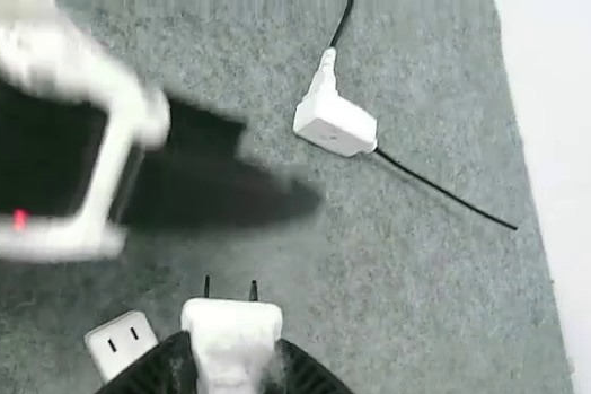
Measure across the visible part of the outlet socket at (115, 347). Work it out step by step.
True size ≈ 3.4 cm
Edge pixels: (92, 359), (152, 329)
Apparent size = √((152 − 92)² + (359 − 329)²) = 67 px
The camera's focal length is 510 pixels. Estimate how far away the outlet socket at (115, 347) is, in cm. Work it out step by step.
Distance = focal length × true size / apparent size = 510 × 3.4 / 67 = 25.9 cm
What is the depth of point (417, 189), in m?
0.38
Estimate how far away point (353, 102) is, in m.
0.37
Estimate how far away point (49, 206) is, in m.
0.11
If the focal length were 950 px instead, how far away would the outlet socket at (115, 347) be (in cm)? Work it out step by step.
Distance = focal length × true size / apparent size = 950 × 3.4 / 67 = 48.2 cm
